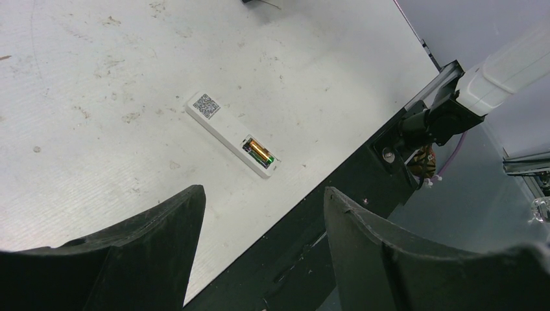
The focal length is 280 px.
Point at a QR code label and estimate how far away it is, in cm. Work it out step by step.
Position in the image: (207, 106)
Opposite edges: (199, 99), (213, 113)
Size in pixels = sqrt((213 - 199)**2 + (113 - 99)**2) = 20 px
Real size ~ 2.7 cm
Depth = focal length * real size / size in pixels = 280 * 2.7 / 20 = 37.8 cm
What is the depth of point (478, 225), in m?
0.604
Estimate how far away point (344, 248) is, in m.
0.106
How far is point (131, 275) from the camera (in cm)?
7.4
